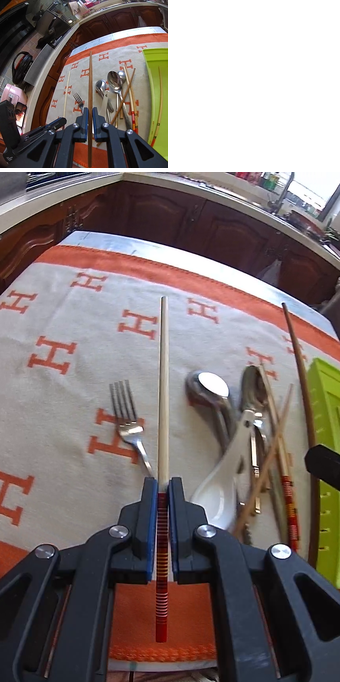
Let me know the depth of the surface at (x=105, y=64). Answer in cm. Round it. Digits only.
30
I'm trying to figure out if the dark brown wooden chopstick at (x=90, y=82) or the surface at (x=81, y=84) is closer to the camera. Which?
dark brown wooden chopstick at (x=90, y=82)
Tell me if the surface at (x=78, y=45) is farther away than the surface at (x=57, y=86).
Yes
